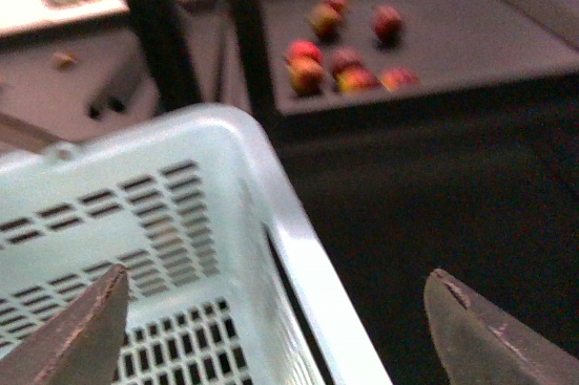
Input: Give the straight-line distance between the basket at x=246, y=341 and the tool tip.
A) 5.8 inches
B) 12.0 inches
Output: B
